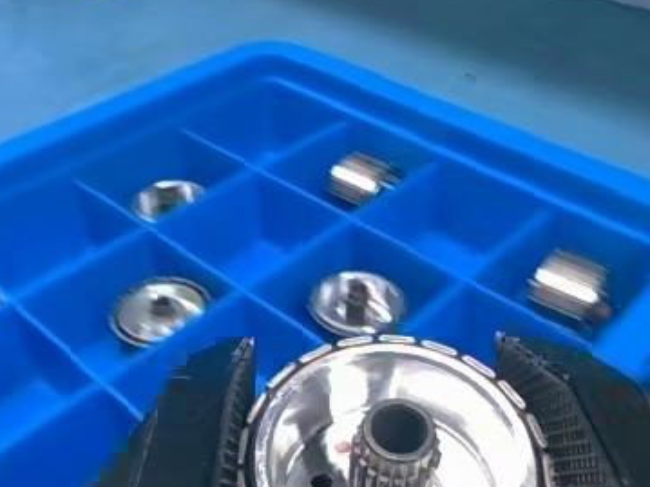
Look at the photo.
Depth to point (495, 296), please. It's roughly 24.7 centimetres from the lens.
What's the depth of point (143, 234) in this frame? 27.8 centimetres from the camera.
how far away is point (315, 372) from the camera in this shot Point (315, 372) sits about 8.4 centimetres away.
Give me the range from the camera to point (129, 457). That's 6.9 centimetres.
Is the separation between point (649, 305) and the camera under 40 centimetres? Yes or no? yes
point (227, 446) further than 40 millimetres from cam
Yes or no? yes
